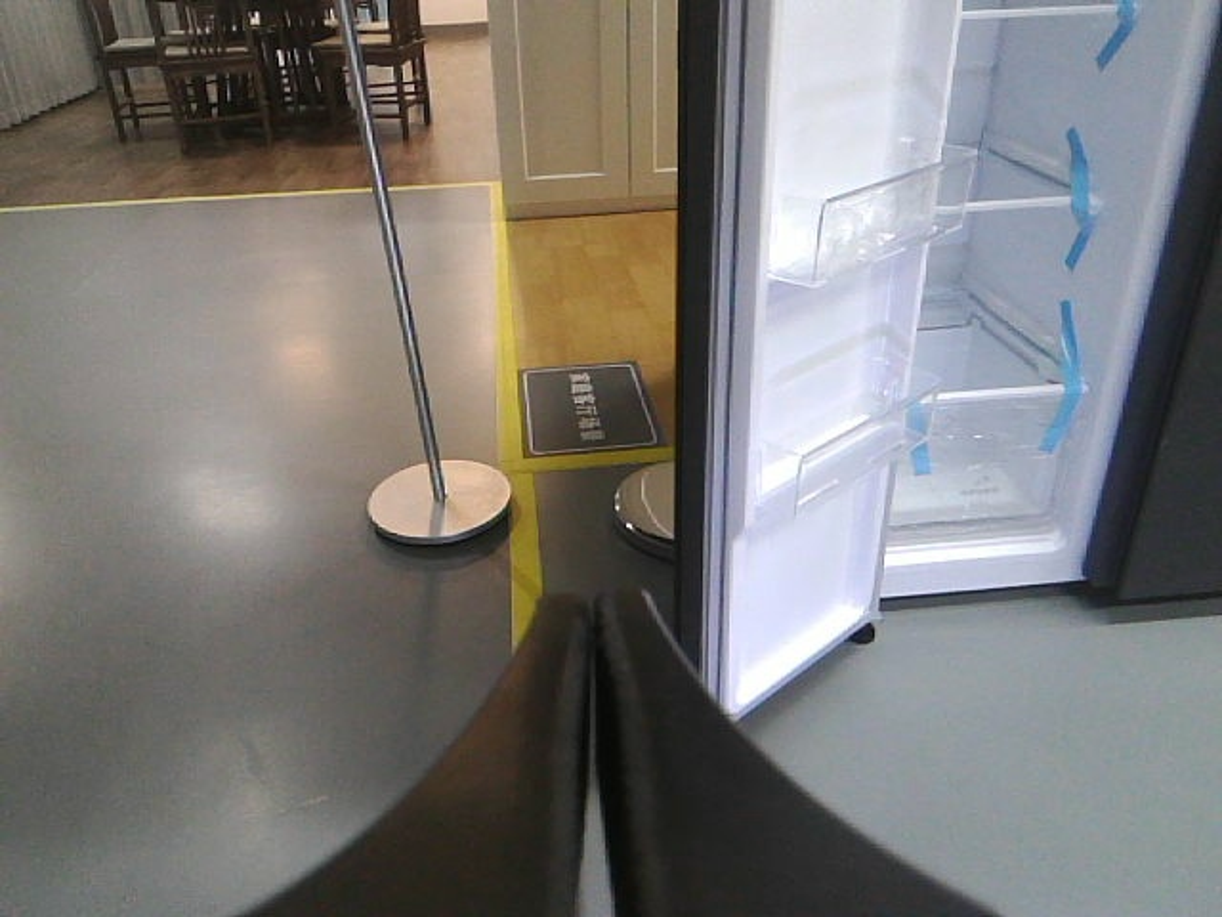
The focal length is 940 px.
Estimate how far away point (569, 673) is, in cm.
9.4
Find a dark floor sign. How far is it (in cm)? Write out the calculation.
Position in the image: (583, 409)
Endpoints: (523, 413), (649, 403)
Apparent span = √((649 − 523)² + (413 − 403)²) = 126 px
Actual span ≈ 29.0 cm
Distance = focal length × actual span ÷ apparent span = 940 × 29.0 ÷ 126 = 216.3 cm
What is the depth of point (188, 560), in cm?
171.2
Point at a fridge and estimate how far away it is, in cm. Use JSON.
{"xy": [936, 191], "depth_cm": 100.3}
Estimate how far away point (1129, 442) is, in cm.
136.4
